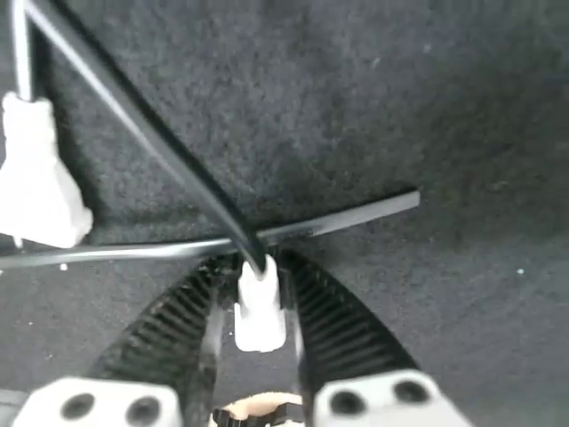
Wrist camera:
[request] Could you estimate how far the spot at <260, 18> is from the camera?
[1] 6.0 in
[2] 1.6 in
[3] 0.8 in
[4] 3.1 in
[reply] [4]
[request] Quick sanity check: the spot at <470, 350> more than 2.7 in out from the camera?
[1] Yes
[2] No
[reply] [1]
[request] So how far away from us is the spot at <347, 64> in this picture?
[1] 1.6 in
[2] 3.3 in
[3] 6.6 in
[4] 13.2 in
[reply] [2]
